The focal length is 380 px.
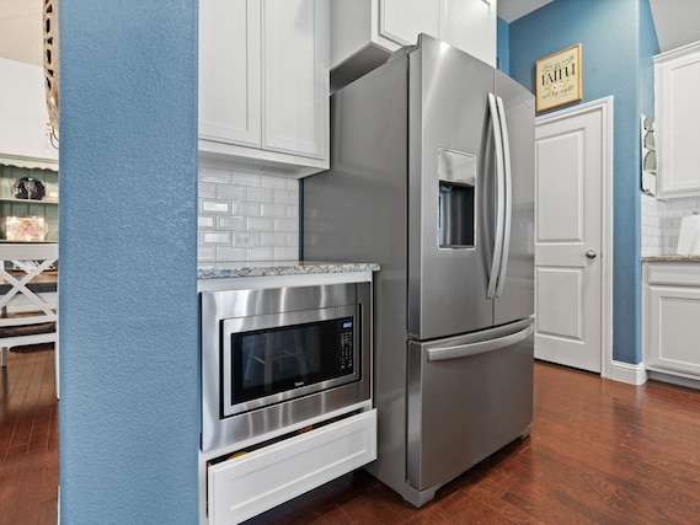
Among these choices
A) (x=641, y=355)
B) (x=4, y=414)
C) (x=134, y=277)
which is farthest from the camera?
(x=641, y=355)

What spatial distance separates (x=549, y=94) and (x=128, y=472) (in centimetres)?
389

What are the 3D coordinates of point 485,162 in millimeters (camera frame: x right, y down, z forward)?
(591, -438, 1698)

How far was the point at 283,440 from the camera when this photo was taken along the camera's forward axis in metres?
1.39

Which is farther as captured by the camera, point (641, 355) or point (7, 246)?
point (641, 355)

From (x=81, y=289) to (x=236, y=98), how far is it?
3.77ft

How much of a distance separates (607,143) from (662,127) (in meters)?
0.49

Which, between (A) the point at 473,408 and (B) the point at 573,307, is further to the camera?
(B) the point at 573,307

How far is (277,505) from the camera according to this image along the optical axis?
142 centimetres

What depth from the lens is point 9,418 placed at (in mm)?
2209

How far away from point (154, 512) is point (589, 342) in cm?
336

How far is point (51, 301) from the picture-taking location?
132 inches

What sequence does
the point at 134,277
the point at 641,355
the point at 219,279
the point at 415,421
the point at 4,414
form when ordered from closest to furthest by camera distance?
the point at 134,277 → the point at 219,279 → the point at 415,421 → the point at 4,414 → the point at 641,355

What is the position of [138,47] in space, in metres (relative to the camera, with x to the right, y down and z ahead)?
(-0.44, -0.44, 0.76)

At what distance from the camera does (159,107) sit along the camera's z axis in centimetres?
79

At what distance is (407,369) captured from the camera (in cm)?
152

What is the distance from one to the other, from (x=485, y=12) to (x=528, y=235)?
132 cm

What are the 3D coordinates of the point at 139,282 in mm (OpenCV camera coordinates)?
(-435, 40, 764)

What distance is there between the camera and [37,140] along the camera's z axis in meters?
4.29

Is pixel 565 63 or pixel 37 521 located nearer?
pixel 37 521

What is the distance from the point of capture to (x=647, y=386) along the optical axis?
2.93 m

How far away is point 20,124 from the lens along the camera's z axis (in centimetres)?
421

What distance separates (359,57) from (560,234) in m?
2.42
